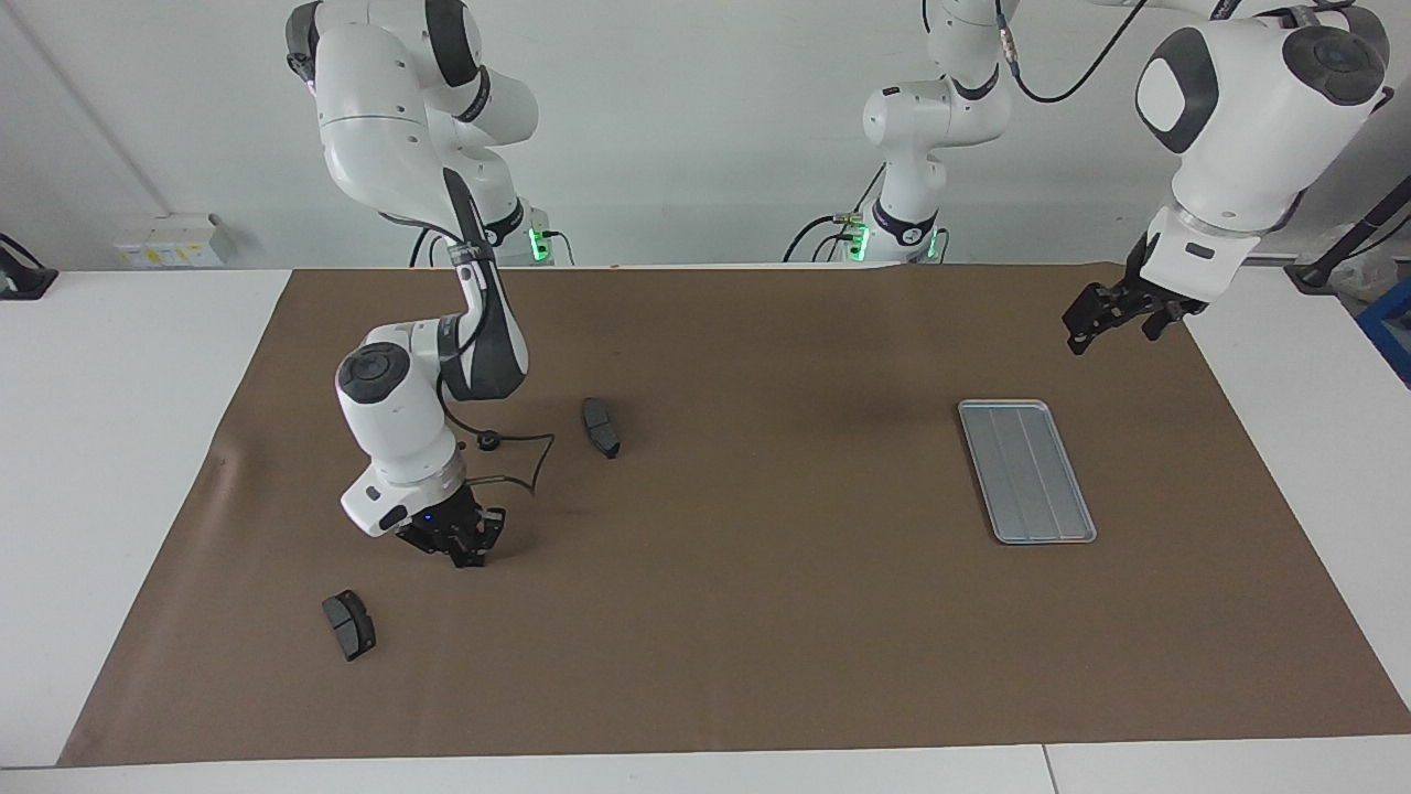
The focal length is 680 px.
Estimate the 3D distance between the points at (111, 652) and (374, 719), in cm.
34.7
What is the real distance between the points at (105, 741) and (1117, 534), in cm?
129.3
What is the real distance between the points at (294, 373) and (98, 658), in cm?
44.9
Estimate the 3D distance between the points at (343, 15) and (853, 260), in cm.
100.6
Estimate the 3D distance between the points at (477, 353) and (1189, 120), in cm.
69.3
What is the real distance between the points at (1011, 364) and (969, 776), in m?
0.632
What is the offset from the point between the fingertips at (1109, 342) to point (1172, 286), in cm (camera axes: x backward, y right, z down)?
18.9, -5.9, -3.3
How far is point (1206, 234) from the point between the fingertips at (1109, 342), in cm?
21.0
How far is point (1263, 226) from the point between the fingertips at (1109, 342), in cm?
22.0
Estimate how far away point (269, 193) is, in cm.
180.9
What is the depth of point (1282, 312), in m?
1.216
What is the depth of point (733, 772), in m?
0.770
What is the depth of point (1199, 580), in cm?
91.6
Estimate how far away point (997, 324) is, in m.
1.169
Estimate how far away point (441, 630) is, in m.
0.854
